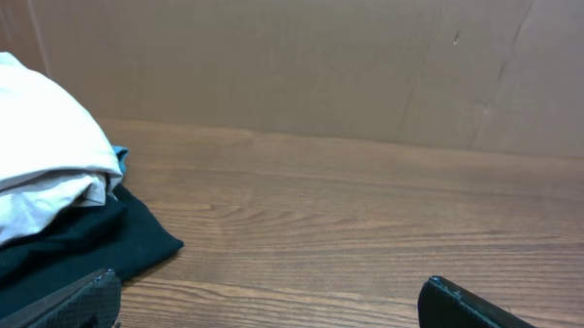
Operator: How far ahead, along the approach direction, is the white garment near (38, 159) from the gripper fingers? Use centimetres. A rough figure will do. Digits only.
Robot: 15
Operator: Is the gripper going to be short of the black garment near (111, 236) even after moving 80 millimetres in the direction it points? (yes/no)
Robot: Yes.
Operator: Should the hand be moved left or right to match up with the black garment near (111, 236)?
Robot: left
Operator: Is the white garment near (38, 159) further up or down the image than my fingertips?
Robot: Up.
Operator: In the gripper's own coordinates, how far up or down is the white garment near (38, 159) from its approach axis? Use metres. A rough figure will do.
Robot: down: 0.02
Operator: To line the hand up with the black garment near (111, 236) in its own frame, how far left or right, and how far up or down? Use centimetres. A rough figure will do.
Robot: left: 15, down: 11
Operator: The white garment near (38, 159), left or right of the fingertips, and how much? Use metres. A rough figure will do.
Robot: left: 0.18
